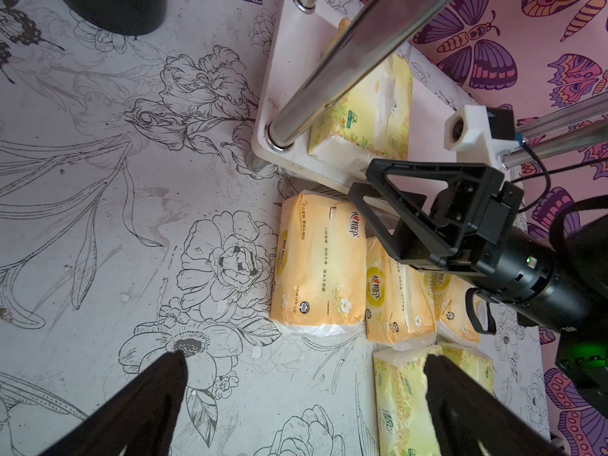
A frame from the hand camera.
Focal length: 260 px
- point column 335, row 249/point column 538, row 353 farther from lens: point column 538, row 353
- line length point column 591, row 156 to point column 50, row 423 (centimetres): 101
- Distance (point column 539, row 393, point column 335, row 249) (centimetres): 63
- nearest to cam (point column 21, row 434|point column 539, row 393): point column 21, row 434
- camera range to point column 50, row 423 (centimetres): 18
